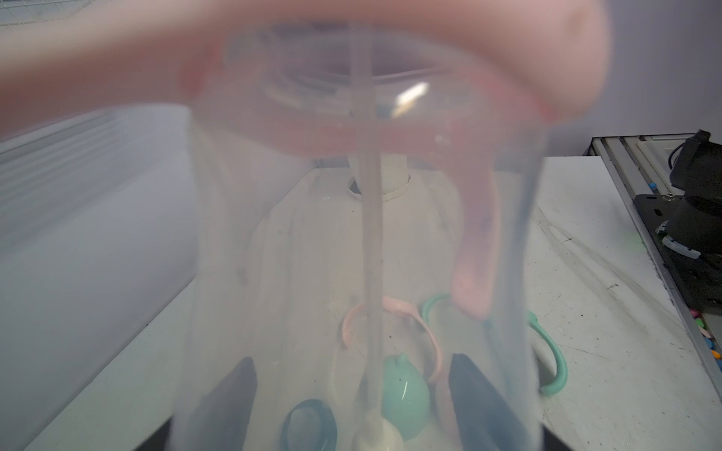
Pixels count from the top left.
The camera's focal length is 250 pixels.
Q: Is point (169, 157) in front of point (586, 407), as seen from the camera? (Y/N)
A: N
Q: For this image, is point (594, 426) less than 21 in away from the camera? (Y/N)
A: Y
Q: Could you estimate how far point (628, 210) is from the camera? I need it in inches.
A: Roughly 15.8 in.
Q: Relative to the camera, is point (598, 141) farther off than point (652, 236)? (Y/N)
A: Y
